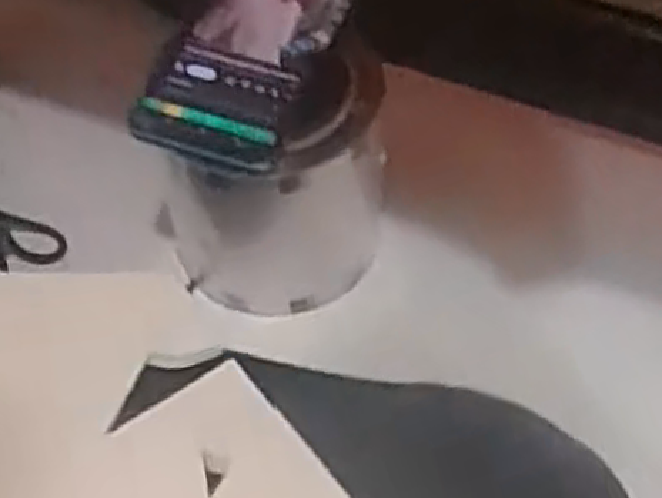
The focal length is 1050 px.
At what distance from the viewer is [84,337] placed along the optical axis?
44.0 cm

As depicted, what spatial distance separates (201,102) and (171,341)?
5.38 inches

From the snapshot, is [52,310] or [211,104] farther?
[211,104]

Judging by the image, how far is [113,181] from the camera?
2.127 feet

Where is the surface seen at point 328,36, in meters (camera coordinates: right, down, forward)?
(-0.001, -0.110, 0.541)

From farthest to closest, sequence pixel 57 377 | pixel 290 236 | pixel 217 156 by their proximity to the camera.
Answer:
pixel 290 236 → pixel 217 156 → pixel 57 377

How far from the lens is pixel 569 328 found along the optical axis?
609mm

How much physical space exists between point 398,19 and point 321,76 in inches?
2.41

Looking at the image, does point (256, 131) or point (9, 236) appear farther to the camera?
point (9, 236)

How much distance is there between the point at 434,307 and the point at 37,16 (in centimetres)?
34.4

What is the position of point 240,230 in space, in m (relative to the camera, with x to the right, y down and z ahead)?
(-0.052, -0.012, 0.624)

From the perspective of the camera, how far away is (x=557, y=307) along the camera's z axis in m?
0.616

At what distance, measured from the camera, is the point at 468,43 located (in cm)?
59.2

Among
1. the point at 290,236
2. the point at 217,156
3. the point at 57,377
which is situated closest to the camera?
the point at 57,377

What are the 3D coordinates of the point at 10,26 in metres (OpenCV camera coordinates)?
(-0.217, -0.153, 0.736)

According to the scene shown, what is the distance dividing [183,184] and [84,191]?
5.7cm

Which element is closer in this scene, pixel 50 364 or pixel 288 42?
pixel 50 364

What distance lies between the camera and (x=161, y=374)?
0.427m

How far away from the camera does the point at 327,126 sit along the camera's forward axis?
0.520 metres

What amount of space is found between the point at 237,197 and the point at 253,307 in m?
0.065

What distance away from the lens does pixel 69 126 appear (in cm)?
68.6

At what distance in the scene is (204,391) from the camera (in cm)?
41.4

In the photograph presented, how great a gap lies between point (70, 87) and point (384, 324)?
0.314 m
